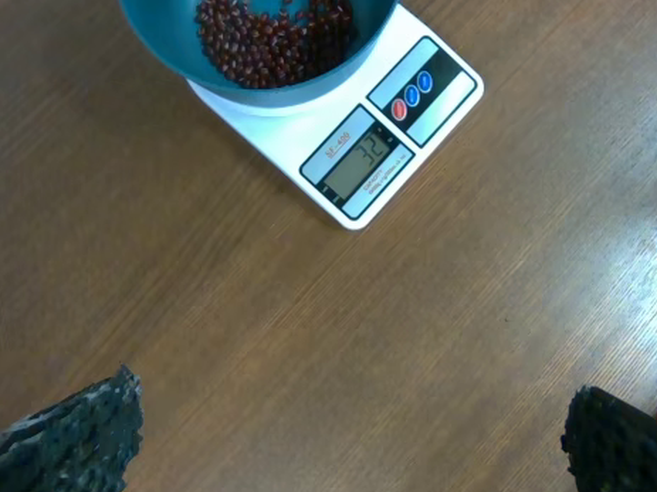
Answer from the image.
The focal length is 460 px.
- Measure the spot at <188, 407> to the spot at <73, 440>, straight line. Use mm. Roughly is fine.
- 281 millimetres
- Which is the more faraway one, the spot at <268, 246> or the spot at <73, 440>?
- the spot at <268, 246>
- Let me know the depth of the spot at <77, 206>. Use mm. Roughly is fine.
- 361 millimetres
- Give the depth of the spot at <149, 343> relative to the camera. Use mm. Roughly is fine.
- 345 millimetres
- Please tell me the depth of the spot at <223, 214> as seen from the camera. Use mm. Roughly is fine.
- 353 millimetres
